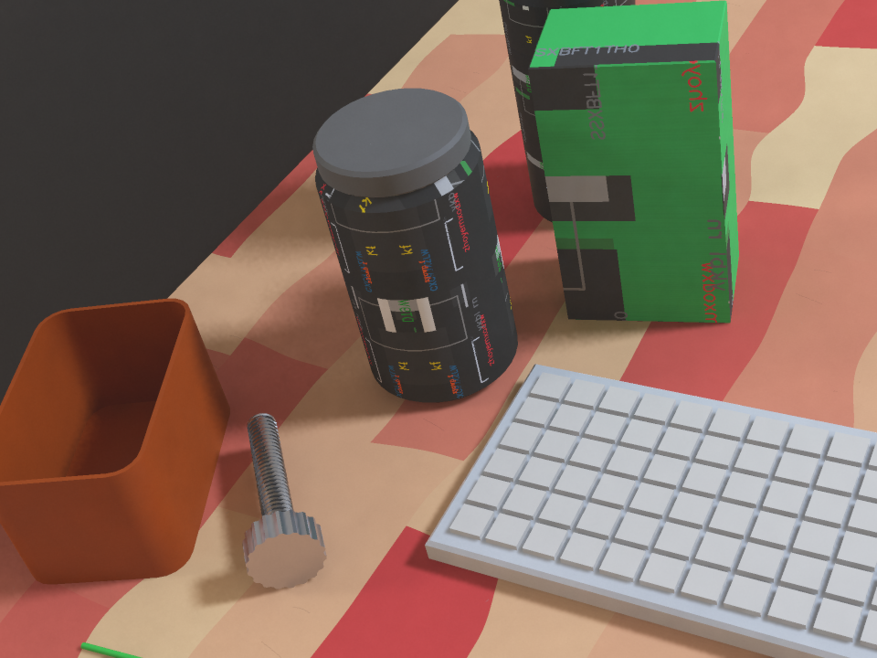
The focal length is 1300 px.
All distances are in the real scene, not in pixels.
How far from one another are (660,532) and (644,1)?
1.761 ft

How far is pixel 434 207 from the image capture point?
2.036 ft

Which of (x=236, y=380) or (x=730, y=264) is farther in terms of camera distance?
(x=236, y=380)

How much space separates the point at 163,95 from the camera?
1.254 meters

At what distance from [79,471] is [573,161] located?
1.036ft

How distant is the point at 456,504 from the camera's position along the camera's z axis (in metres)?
0.630

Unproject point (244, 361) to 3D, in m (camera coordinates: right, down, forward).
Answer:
(-0.114, 0.019, 0.764)

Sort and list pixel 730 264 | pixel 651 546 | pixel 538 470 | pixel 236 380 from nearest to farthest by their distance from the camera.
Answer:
pixel 651 546 < pixel 538 470 < pixel 730 264 < pixel 236 380

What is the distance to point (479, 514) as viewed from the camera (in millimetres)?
619

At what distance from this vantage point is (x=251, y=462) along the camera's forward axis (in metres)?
0.699

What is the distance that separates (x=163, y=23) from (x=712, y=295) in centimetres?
72.5

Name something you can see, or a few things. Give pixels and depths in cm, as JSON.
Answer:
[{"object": "bin", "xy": [100, 428], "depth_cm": 73.9}, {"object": "box", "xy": [639, 159], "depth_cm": 65.3}]

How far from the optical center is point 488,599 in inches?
23.66

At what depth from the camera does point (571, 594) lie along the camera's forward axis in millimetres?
587

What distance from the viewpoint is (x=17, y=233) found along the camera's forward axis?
3.714 feet

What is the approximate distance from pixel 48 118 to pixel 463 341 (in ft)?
2.006

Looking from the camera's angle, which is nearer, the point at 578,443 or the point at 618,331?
the point at 578,443

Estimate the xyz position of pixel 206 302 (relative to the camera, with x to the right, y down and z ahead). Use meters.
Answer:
(-0.145, -0.016, 0.814)
